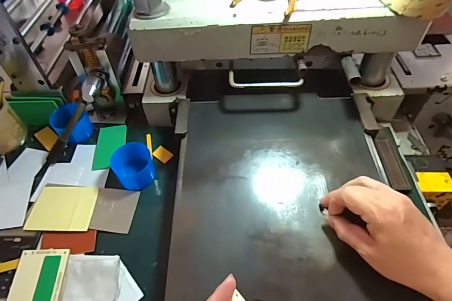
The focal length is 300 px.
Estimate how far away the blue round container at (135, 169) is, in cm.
50.8
